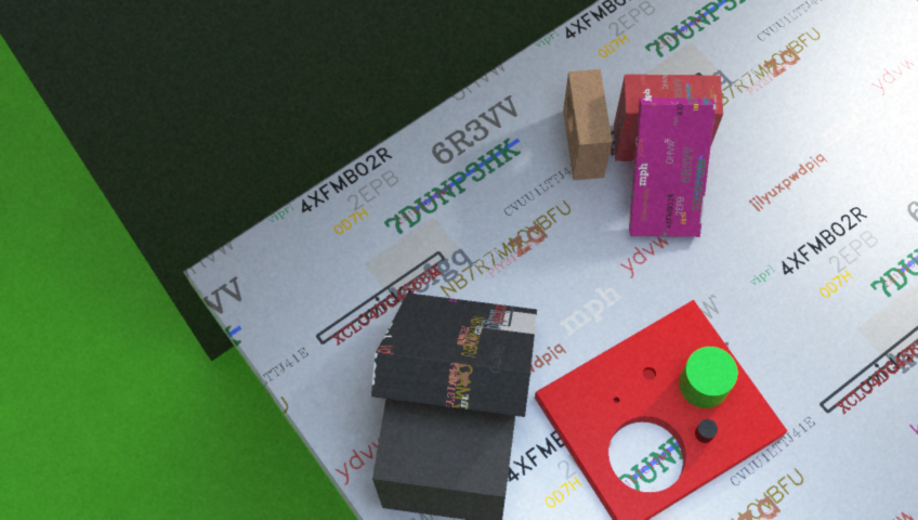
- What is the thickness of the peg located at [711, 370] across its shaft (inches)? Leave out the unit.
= 1.3
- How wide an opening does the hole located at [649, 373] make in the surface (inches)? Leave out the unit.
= 0.4
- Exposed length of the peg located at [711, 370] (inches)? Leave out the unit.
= 1.2
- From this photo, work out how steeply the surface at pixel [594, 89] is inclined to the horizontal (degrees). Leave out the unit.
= 0
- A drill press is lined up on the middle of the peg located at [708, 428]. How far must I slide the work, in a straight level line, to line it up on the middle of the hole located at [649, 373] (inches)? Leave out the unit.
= 2.2
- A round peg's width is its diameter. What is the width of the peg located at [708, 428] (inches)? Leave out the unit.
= 0.5
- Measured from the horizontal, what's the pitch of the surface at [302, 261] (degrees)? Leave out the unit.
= 0
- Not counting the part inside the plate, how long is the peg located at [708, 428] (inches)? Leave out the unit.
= 0.5
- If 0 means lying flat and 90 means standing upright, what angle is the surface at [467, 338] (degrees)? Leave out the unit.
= 54
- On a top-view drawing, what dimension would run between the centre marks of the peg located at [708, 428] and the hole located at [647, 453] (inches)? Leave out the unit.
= 1.6
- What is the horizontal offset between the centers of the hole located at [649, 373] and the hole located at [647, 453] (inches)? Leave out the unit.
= 2.2
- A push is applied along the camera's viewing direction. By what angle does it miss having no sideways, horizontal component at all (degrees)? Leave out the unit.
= 23
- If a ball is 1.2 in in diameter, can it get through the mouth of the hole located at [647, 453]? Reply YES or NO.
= YES
